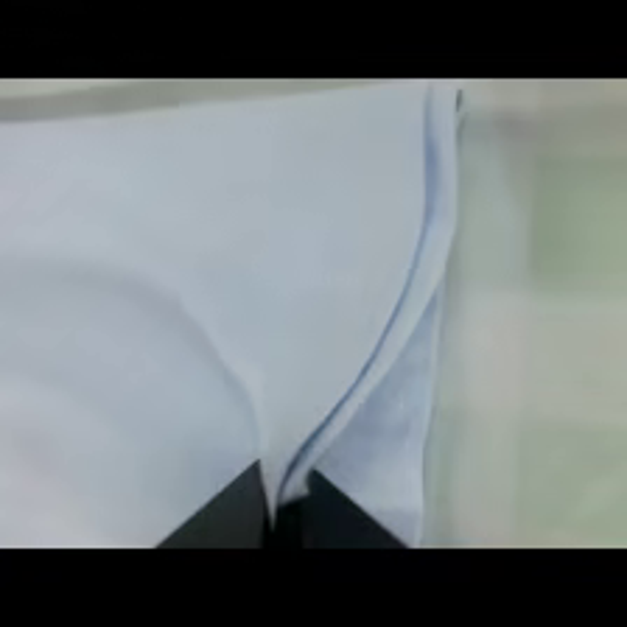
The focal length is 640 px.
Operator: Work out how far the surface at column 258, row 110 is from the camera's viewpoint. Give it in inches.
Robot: Roughly 9 in
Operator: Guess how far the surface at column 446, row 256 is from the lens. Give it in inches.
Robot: Roughly 8 in
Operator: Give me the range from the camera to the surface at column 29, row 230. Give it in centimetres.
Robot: Roughly 25 cm
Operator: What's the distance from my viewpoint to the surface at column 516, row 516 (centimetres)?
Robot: Roughly 23 cm
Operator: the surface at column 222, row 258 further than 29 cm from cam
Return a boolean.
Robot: False
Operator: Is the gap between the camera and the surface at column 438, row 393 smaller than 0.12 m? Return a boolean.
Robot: False
